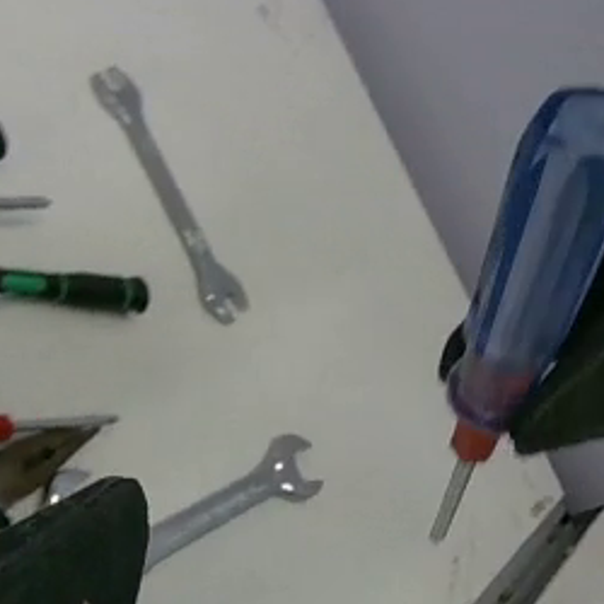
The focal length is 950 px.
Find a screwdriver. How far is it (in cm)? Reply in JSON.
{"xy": [542, 262], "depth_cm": 15.6}
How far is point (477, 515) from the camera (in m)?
0.702
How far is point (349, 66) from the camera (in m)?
0.822
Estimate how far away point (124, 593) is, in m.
0.142
